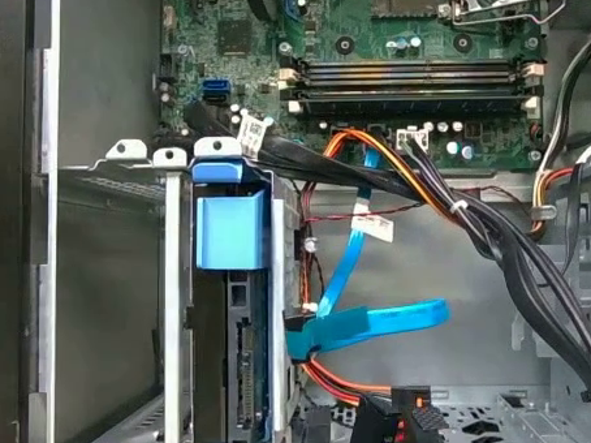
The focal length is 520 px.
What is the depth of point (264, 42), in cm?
33.2
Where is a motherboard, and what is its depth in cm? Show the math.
Position in the image: (309, 22)
Edges: (163, 42), (542, 42)
Apparent size = 542 - 163 = 379 px
Physical size ≈ 24.2 cm
Depth = focal length · physical size / apparent size = 520 · 24.2 / 379 = 33.2 cm
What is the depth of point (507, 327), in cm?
33.8
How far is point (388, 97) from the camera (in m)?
0.30
